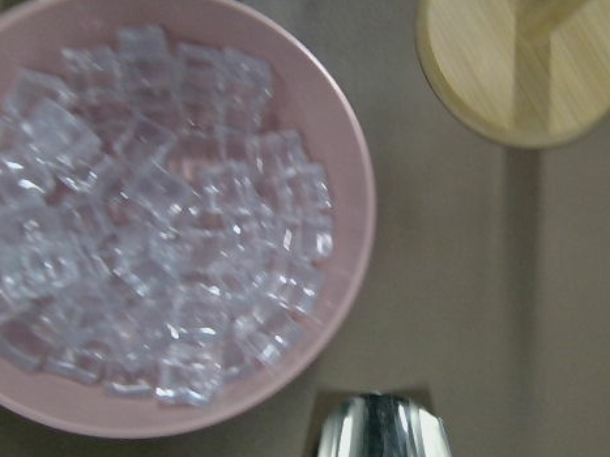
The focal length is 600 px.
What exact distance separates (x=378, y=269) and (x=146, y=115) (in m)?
0.159

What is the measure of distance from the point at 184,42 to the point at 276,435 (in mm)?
220

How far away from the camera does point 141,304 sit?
303mm

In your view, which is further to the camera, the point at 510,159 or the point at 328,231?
the point at 510,159

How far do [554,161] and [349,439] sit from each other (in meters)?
0.224

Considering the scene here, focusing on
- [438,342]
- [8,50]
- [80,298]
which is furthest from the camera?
[438,342]

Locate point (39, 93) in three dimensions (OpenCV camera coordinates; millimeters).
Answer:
(-122, -62, 292)

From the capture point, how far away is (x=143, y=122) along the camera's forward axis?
31.4 cm

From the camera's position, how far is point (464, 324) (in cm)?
37.1

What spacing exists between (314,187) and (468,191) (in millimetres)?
127

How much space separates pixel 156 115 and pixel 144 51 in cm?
3.2

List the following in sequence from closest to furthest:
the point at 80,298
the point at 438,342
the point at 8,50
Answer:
1. the point at 8,50
2. the point at 80,298
3. the point at 438,342

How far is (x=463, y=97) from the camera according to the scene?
0.384 metres

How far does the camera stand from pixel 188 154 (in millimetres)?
318

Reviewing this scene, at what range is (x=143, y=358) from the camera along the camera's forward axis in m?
0.294

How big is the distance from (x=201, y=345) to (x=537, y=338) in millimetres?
214

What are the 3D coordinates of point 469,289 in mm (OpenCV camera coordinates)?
(104, 38, 375)

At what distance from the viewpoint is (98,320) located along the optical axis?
11.73 inches

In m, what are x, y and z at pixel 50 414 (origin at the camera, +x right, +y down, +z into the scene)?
(-0.106, 0.078, 0.256)

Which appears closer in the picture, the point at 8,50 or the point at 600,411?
the point at 8,50

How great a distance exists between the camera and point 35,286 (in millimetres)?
289

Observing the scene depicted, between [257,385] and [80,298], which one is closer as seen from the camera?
[257,385]

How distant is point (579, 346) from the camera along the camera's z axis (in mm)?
376
